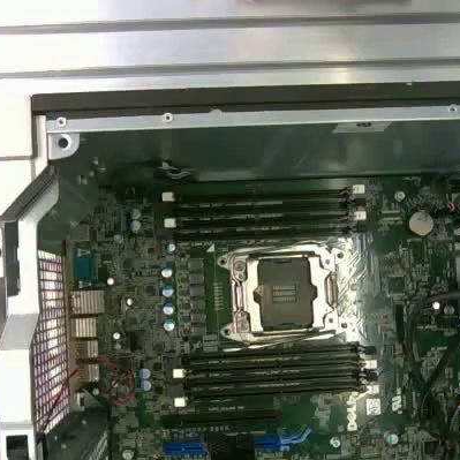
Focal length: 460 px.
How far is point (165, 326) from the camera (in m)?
0.351
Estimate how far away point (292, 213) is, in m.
0.361
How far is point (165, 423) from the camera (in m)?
0.354
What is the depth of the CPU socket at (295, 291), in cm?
36.3
